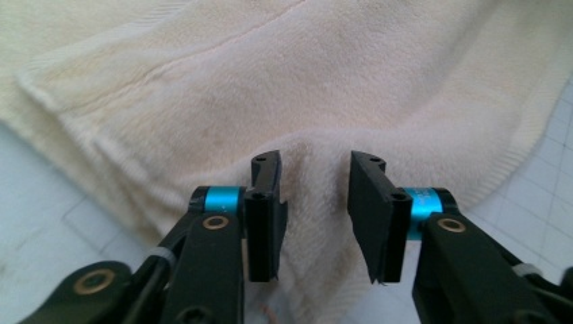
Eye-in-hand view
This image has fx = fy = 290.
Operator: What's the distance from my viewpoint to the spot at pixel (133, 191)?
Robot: It's roughly 11.0 centimetres from the lens.
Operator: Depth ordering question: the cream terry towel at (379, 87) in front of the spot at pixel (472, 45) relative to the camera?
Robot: yes
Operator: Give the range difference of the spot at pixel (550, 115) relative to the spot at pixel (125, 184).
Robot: Just about 7.7 centimetres.
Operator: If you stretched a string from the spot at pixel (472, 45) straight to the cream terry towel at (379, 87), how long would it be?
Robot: 9.3 centimetres
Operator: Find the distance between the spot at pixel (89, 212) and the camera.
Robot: Its depth is about 12.7 centimetres.
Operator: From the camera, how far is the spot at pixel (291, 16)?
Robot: That's 17.6 centimetres.
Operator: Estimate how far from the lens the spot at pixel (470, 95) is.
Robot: I'd estimate 18.4 centimetres.
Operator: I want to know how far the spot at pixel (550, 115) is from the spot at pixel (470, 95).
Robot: ~5.5 centimetres
